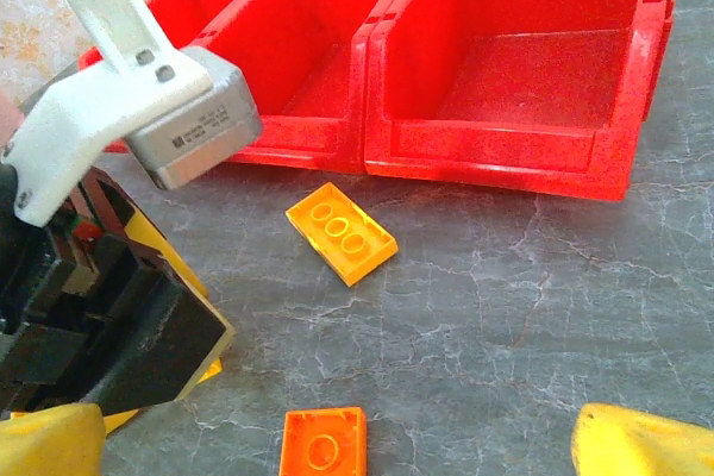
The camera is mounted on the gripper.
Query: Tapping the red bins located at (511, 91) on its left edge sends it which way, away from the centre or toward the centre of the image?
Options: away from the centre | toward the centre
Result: away from the centre
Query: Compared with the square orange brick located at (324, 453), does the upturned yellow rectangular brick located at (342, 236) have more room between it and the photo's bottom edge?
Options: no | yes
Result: yes
